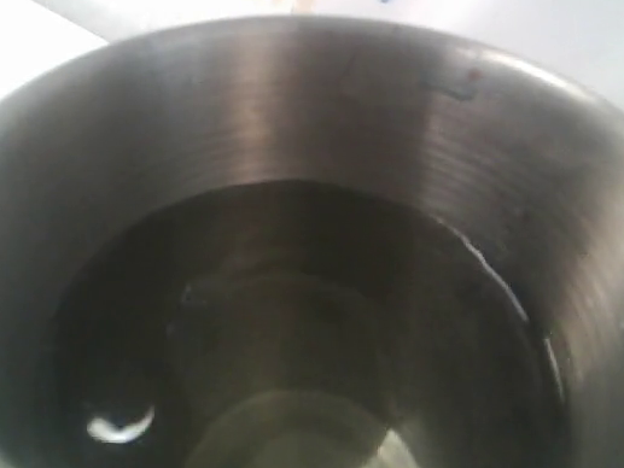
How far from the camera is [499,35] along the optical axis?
39.9cm

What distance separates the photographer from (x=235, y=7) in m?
0.54

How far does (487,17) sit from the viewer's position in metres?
0.40

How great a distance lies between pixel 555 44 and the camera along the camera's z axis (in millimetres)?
380

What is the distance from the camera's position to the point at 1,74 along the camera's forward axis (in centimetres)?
55.8

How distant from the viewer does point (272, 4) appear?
50.5cm

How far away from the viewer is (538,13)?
377 mm
